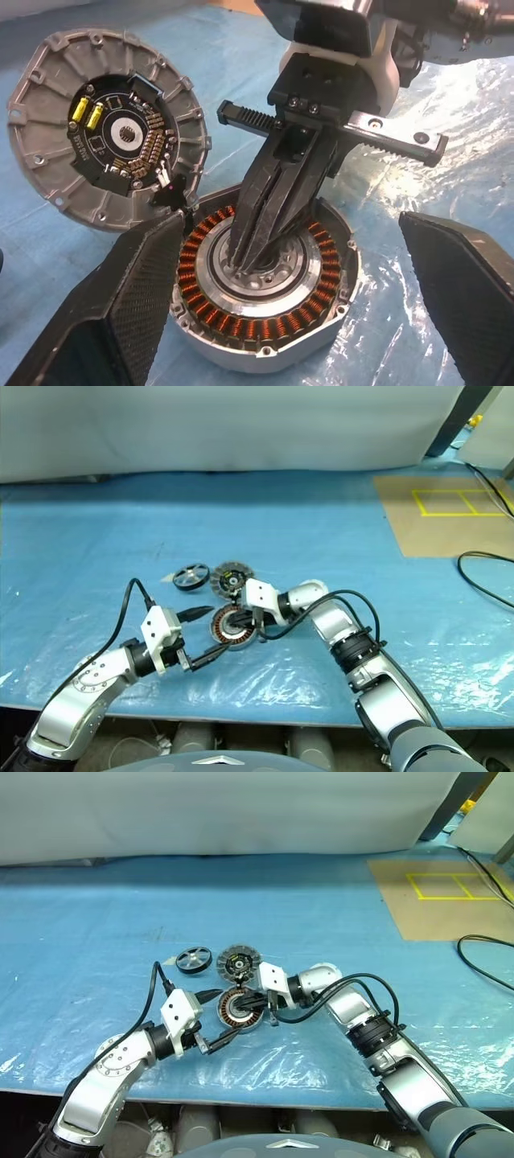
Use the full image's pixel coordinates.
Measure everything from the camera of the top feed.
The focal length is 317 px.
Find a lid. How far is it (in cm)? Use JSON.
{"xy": [56, 153], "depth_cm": 12.6}
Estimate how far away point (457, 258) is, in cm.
7.3
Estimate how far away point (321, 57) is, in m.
0.139
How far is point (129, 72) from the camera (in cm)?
14.4
